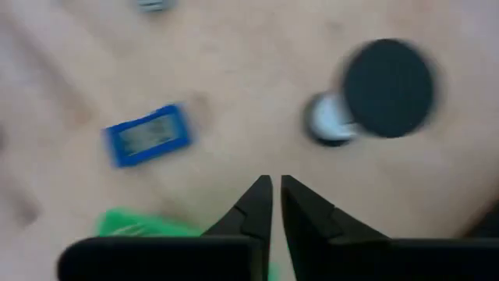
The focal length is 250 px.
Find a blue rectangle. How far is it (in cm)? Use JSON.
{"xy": [148, 135], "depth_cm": 20.1}
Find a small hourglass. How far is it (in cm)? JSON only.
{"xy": [388, 87], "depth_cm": 11.4}
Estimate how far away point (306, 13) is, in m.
0.217
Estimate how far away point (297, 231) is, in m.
0.079
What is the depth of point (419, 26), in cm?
21.2
